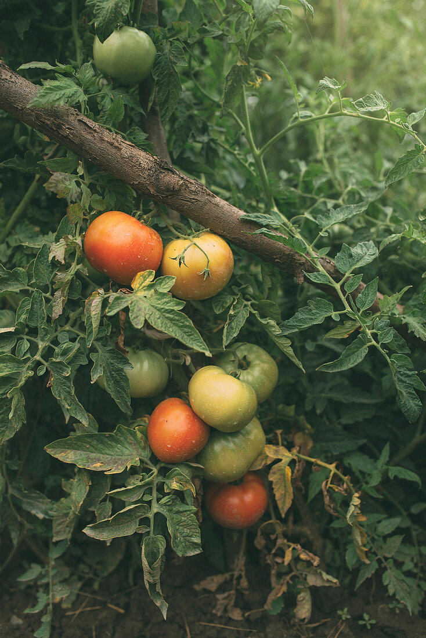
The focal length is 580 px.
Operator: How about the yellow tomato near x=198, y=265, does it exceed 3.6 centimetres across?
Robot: Yep.
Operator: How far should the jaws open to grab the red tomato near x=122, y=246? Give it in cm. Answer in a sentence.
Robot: The true width of the red tomato near x=122, y=246 is 7.4 centimetres.
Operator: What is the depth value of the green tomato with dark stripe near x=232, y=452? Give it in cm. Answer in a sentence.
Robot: Seen from the camera, the green tomato with dark stripe near x=232, y=452 lies at a depth of 57.9 centimetres.
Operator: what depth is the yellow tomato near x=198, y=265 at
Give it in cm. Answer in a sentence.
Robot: From the lens, the yellow tomato near x=198, y=265 is about 54.9 centimetres away.
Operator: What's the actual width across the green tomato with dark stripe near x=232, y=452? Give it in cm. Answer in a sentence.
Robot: The width of the green tomato with dark stripe near x=232, y=452 is 7.3 centimetres.
